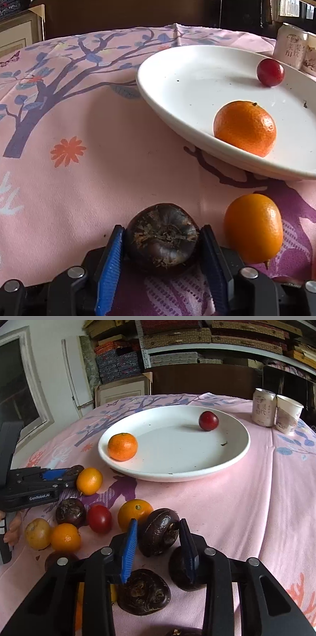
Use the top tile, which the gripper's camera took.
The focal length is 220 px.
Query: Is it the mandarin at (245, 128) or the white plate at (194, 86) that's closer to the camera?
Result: The mandarin
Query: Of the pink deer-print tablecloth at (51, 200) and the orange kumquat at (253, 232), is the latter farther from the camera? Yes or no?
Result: No
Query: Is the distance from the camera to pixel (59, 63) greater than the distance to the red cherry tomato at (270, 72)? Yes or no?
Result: Yes
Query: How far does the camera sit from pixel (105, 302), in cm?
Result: 6.7 cm
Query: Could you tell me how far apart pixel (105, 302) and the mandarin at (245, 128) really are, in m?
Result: 0.124 m
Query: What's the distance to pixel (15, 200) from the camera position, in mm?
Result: 139 mm
